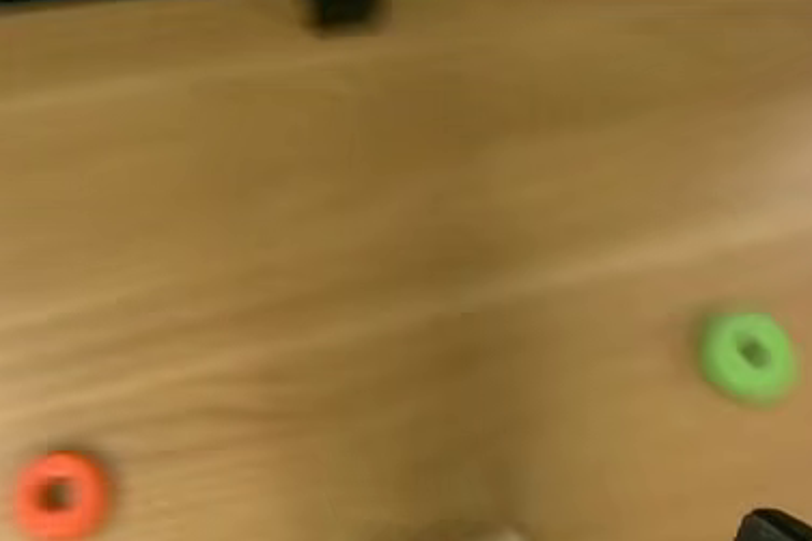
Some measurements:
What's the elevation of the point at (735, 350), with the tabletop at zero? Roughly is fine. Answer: Its height is 19 mm.
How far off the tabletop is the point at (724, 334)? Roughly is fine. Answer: It's 19 mm up.
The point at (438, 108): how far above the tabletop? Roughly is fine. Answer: Its height is 0 mm.
